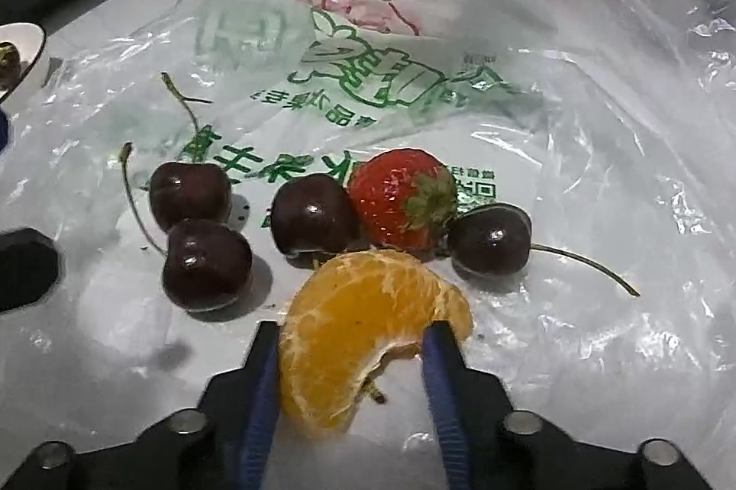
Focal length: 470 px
<question>I want to know how far the strawberry seen at x=404, y=195 is from the camera. No need to be exact.</question>
<answer>0.14 metres</answer>
<question>Need the closer of the orange segment seen at x=366, y=308 and the dark cherry seen at x=183, y=191 to the camera.</question>
<answer>the orange segment</answer>
<question>the strawberry seen at x=404, y=195, width
No need to be exact.</question>
<answer>0.03 metres</answer>
<question>I'd like the distance from the camera to the plastic bag seen at x=692, y=104. No need to be exact.</question>
<answer>0.12 metres</answer>
